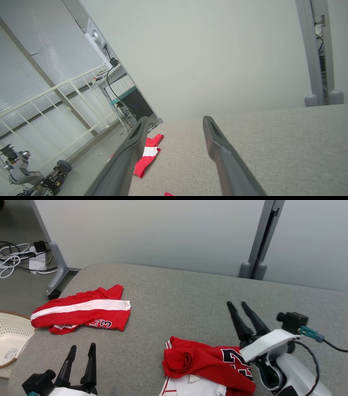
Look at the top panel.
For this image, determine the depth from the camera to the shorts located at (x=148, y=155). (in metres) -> I'd say 0.436 metres.
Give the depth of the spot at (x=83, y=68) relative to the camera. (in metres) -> 2.238 metres or so.
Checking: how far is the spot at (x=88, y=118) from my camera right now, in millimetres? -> Looks like 2246 millimetres.
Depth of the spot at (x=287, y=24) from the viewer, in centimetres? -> The spot at (x=287, y=24) sits about 41.5 centimetres away.
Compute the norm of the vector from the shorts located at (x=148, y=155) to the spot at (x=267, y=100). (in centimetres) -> ~55.4 centimetres
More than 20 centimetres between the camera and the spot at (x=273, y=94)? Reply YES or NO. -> YES
